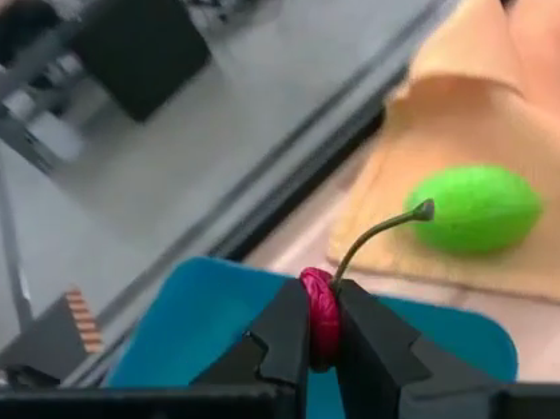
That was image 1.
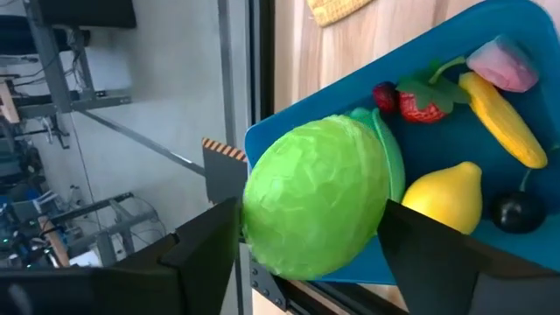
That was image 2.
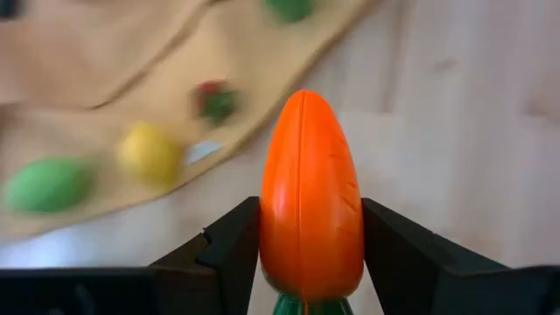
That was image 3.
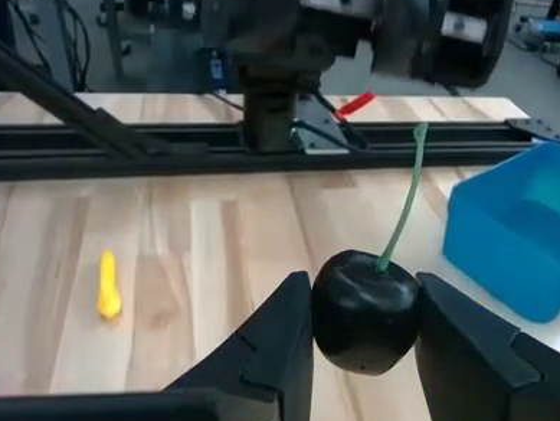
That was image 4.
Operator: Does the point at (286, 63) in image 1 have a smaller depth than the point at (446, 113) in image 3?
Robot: no
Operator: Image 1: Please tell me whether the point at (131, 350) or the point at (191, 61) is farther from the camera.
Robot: point at (191, 61)
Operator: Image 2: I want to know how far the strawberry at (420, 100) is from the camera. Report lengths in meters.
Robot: 0.16
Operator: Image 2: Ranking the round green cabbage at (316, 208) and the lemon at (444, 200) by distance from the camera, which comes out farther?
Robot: lemon
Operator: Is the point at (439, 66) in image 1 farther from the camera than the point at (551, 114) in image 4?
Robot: no
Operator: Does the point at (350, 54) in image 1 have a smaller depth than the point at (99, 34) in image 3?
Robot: no
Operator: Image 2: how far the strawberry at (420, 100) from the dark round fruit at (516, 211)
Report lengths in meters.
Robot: 0.08
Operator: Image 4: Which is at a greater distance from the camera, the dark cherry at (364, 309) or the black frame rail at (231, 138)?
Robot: black frame rail
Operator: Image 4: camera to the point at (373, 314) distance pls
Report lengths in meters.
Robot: 0.09
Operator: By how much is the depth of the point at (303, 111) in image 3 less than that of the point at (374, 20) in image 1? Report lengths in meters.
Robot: 2.10
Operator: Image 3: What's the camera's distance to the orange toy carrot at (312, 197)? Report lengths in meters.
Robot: 0.09
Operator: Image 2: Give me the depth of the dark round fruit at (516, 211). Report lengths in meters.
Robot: 0.15
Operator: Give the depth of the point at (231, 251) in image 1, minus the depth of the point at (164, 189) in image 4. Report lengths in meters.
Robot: -0.14
